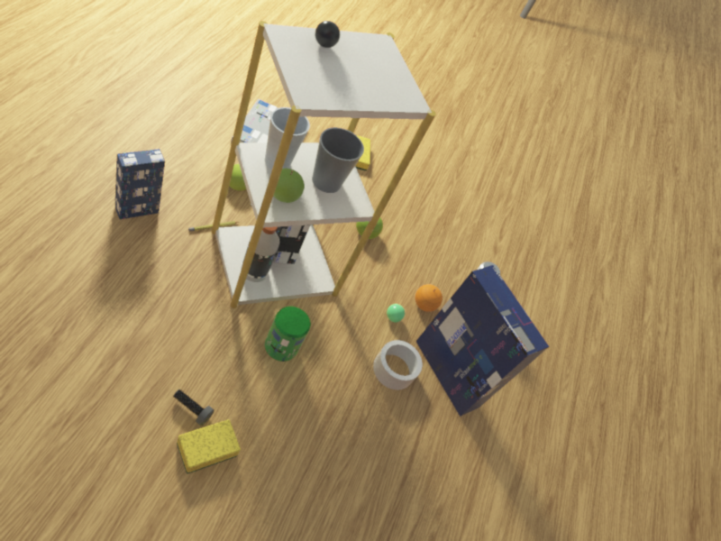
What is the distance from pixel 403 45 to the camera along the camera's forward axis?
7.197 feet

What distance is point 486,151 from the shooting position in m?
2.00

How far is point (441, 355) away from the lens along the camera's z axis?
55.18 inches

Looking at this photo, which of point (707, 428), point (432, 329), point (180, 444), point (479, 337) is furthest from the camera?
point (707, 428)

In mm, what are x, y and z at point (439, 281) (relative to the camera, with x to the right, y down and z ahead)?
(201, 29, 1607)

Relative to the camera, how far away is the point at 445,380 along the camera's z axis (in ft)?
4.62

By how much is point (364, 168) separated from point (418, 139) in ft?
2.19

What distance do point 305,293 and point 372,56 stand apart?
22.16 inches

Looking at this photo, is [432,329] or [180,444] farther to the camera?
[432,329]

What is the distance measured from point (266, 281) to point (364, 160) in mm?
514

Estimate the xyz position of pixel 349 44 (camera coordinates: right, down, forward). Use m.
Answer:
(-0.019, -0.390, 1.088)

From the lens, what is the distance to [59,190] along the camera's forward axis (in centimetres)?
139.3

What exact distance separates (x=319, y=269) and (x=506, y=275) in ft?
1.77

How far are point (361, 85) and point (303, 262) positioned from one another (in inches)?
21.60

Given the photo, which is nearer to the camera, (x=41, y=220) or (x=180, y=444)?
(x=180, y=444)

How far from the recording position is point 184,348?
1274 millimetres

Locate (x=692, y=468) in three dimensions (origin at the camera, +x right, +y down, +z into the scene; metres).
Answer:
(0.805, 0.479, 1.525)

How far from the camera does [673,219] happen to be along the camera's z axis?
6.948ft

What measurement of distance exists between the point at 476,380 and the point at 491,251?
1.705ft

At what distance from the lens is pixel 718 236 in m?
2.15

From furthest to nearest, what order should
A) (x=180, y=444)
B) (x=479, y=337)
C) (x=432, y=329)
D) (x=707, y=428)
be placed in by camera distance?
(x=707, y=428), (x=432, y=329), (x=479, y=337), (x=180, y=444)

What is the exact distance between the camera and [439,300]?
4.923ft

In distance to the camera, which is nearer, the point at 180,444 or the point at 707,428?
the point at 180,444
